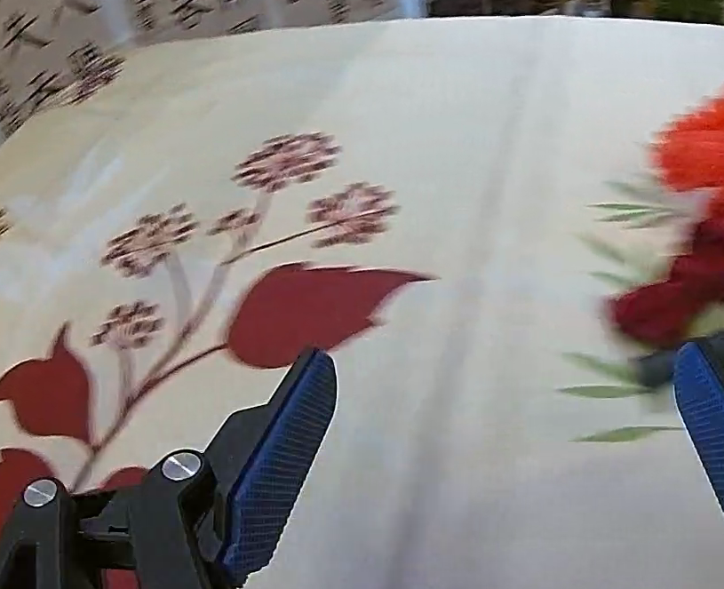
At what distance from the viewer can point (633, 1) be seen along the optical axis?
1200 mm

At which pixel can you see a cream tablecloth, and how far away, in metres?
[462,169], 0.256 metres

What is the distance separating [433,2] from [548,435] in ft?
4.92

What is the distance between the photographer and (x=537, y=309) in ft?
0.64

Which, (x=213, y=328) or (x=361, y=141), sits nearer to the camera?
(x=213, y=328)

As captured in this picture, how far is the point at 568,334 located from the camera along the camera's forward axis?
0.18 meters

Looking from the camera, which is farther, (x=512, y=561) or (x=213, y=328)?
(x=213, y=328)

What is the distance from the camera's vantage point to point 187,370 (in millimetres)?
212

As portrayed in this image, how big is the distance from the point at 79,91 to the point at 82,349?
1.094 feet

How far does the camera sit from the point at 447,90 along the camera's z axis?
1.024 ft

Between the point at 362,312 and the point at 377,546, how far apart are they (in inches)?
3.59

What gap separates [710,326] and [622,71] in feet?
0.66

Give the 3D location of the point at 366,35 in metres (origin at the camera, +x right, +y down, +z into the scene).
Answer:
(-0.004, -0.200, 0.393)

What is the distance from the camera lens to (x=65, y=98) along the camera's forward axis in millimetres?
447

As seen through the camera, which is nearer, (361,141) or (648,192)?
(648,192)

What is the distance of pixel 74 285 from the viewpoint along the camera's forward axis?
0.26m

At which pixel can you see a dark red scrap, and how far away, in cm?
(684, 293), 15.9 cm

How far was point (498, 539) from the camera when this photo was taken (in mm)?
145

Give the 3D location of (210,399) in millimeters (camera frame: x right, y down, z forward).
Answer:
(-59, 40, 201)
